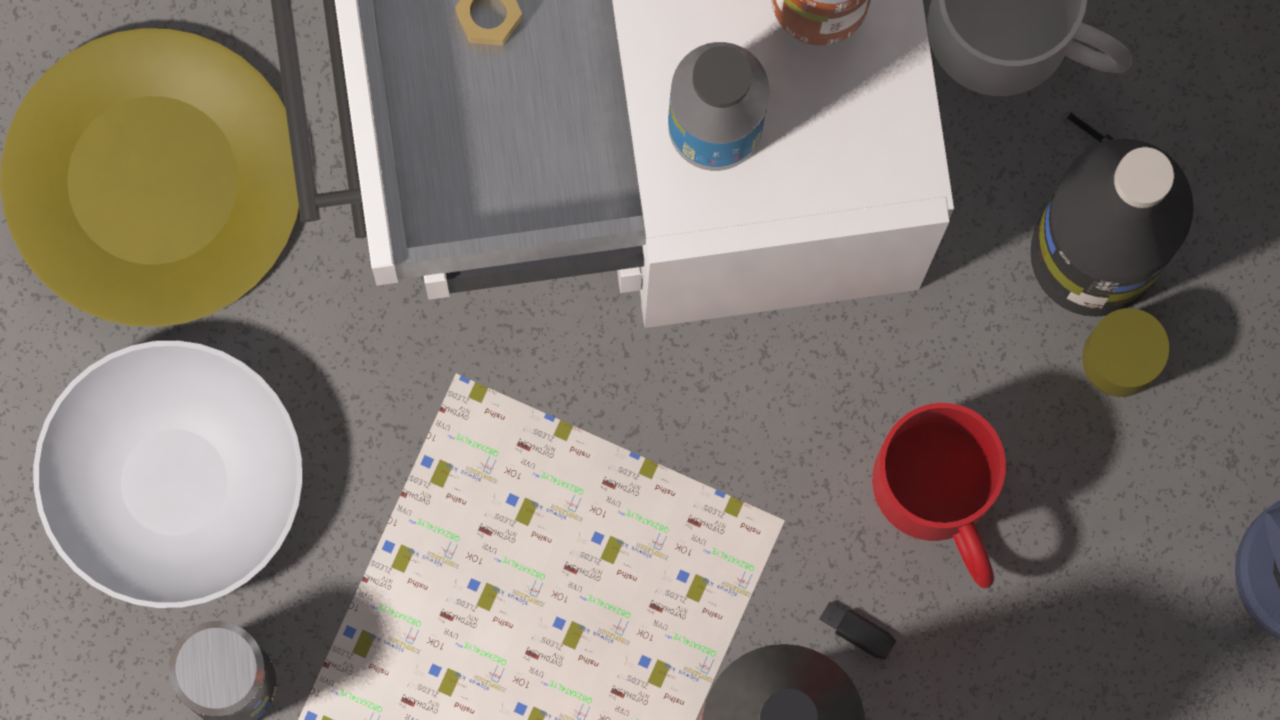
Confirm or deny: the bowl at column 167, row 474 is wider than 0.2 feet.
yes
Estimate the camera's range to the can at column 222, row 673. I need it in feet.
10.3
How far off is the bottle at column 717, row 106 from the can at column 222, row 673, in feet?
1.6
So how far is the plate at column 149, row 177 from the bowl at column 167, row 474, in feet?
0.6
